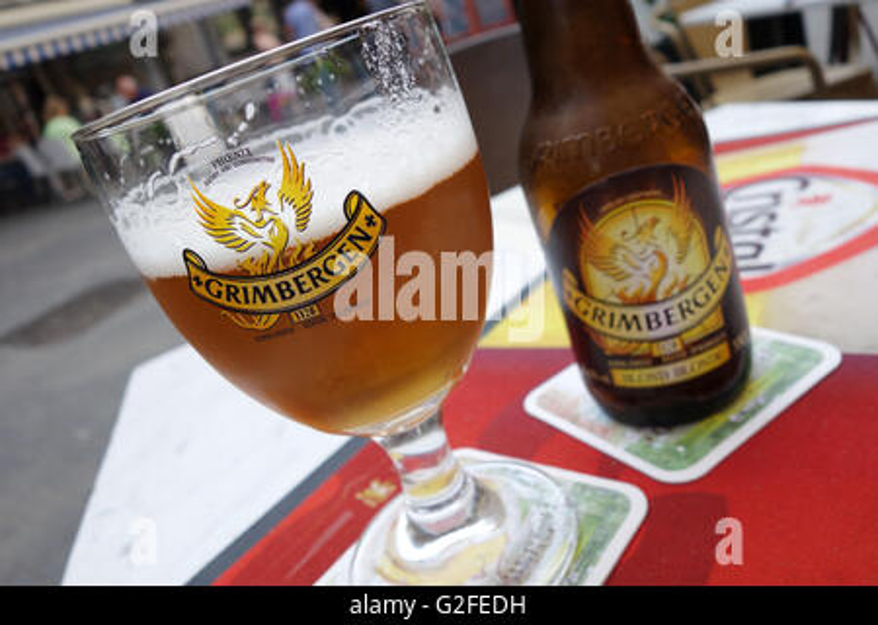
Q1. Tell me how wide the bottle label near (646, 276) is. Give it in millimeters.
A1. Somewhere near 64 millimeters.

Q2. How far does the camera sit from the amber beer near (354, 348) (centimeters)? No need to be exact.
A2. The camera is 30 centimeters from the amber beer near (354, 348).

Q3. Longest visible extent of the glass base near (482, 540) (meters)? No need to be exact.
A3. around 0.07 meters

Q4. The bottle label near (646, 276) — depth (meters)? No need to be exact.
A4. About 0.34 meters.

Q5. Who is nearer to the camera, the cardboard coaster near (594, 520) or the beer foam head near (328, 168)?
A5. The beer foam head sits closer.

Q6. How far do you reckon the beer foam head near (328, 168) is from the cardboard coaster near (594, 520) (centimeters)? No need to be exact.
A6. Looks like 13 centimeters.

